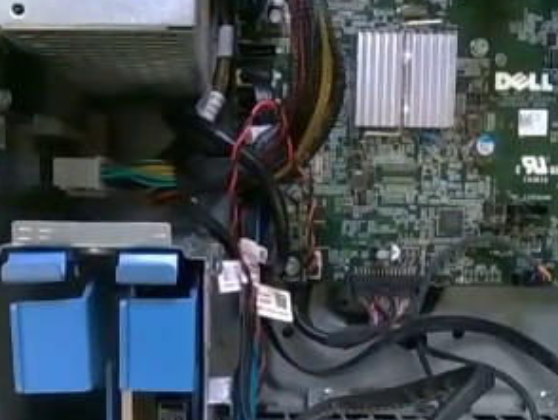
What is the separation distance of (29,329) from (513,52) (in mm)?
249

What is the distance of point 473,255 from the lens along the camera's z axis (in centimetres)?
35.1

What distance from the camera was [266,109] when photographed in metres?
0.29

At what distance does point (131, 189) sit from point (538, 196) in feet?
0.61

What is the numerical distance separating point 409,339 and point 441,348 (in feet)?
0.09

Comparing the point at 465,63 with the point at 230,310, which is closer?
the point at 230,310

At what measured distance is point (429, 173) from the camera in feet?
1.14

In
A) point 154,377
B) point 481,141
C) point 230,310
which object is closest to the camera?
point 154,377

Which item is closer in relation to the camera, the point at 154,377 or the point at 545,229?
the point at 154,377

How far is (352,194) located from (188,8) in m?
0.17

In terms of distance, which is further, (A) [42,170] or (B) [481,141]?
(B) [481,141]

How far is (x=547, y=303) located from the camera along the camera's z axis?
36.7 cm

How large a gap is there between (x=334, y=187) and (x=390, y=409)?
10.7 centimetres

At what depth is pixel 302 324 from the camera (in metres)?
0.34

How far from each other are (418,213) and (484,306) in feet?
0.19

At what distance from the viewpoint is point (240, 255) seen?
0.29 meters

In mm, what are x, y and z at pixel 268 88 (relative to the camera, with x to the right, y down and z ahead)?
(-5, -48, 310)

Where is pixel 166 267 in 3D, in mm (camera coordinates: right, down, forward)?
(-31, 16, 201)

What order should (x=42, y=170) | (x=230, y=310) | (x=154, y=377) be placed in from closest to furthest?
(x=154, y=377) < (x=42, y=170) < (x=230, y=310)

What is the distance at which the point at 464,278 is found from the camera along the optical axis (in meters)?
0.35

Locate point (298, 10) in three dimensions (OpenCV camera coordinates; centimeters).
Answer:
(0.7, -7.0, 27.3)

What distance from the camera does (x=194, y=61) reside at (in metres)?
0.24

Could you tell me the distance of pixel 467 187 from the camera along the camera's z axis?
35.0 centimetres
